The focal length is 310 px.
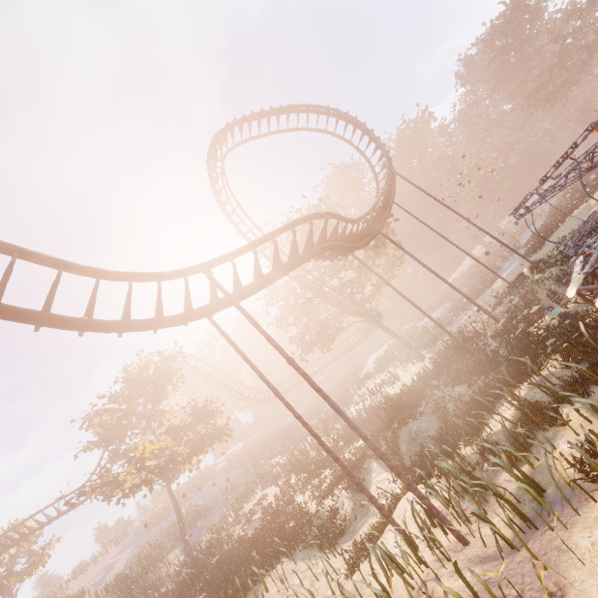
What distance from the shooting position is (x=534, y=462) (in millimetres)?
7420

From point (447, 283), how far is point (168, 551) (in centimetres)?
3395

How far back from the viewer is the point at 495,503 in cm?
748

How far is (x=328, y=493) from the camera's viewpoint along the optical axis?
1568 centimetres

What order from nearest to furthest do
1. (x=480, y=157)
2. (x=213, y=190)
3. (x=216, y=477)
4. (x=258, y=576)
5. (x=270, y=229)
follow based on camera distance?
1. (x=258, y=576)
2. (x=213, y=190)
3. (x=270, y=229)
4. (x=216, y=477)
5. (x=480, y=157)

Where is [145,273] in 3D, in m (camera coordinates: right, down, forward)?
(-4.25, -0.72, 8.63)

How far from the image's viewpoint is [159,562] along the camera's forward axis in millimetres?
28259

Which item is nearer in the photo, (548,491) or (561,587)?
(561,587)

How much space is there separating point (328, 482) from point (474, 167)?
229 ft

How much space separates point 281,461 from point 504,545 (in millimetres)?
30195

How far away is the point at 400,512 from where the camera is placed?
10.00m

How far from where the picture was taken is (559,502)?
19.2 feet

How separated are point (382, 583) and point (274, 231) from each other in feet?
32.8

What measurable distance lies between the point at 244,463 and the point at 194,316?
40.7 metres

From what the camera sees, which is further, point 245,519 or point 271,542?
point 245,519

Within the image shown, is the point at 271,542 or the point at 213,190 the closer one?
the point at 271,542

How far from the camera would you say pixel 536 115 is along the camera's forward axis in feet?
212

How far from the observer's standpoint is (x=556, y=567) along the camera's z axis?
490 centimetres

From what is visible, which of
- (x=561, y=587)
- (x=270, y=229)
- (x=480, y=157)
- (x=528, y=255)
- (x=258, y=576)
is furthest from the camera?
(x=480, y=157)

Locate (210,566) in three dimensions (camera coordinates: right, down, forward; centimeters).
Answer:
(-540, 1632, 1915)

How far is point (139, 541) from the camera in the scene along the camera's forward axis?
41.2 meters

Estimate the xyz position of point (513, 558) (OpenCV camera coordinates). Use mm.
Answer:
(3916, 4735, 5665)

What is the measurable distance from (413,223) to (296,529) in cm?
6318
